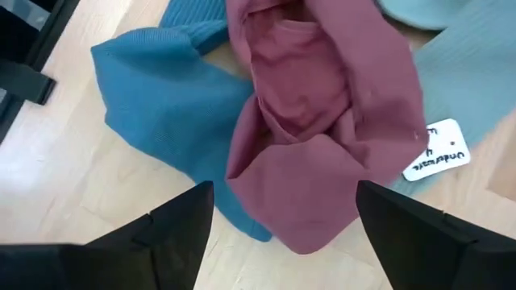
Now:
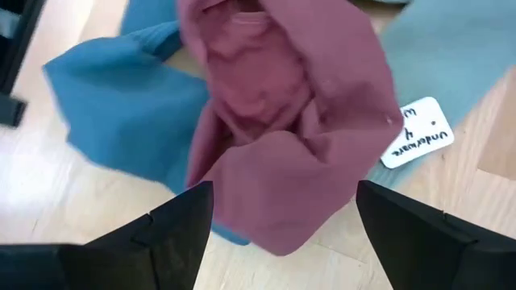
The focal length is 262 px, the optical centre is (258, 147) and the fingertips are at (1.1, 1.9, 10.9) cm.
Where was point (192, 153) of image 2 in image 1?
[231, 147]
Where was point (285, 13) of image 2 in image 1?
[335, 26]
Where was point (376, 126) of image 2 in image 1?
[405, 140]
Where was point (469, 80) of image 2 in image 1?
[488, 108]
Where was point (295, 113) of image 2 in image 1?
[332, 120]
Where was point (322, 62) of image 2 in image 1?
[364, 75]
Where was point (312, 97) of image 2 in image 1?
[349, 106]
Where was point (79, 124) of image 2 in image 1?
[118, 107]
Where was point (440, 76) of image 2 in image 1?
[464, 100]
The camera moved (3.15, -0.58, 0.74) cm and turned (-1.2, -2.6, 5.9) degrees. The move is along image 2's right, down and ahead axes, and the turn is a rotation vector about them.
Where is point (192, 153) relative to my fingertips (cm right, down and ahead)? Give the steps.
Same point in image 1: (231, 147)
Lens distortion: small
Without the rotation = (231, 147) rotated by (1.2, 2.6, -5.9) degrees = (243, 144)
Parallax in x = 243 - 192 = 51 px
Pixels from centre = 243 - 258 = -15 px
Depth = (focal length * move right - pixels from centre * move ahead) / parallax = (262 * 3.15 - (-15) * 0.74) / 51 = (825.3 - (-11.1)) / 51 = 836.4 / 51 = 16.4 cm
Right of the camera = (x - centre x) * depth / focal length = (192 - 258) * 16.4 / 262 = -4.1 cm
Down from the camera = (y - centre y) * depth / focal length = (153 - 147) * 16.4 / 262 = 0.4 cm
Offset = (right, down, depth) - fingertips = (-4.1, 0.4, 16.4) - (1.1, 1.9, 10.9) = (-5.2, -1.5, 5.5) cm
Would closing now pinch that exact spot? no
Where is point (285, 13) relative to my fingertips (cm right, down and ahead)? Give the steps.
Same point in image 1: (335, 26)
Lens distortion: small
Without the rotation = (335, 26) rotated by (1.2, 2.6, -5.9) degrees = (335, 9)
Parallax in x = 335 - 285 = 50 px
Pixels from centre = 335 - 258 = 77 px
Depth = (focal length * move right - pixels from centre * move ahead) / parallax = (262 * 3.15 - 77 * 0.74) / 50 = (825.3 - 56.98) / 50 = 768.32 / 50 = 15.4 cm
Right of the camera = (x - centre x) * depth / focal length = (285 - 258) * 15.4 / 262 = 1.6 cm
Down from the camera = (y - centre y) * depth / focal length = (13 - 147) * 15.4 / 262 = -7.9 cm
Offset = (right, down, depth) - fingertips = (1.6, -7.9, 15.4) - (1.1, 1.9, 10.9) = (0.5, -9.8, 4.5) cm
Would closing now pinch that exact spot? no
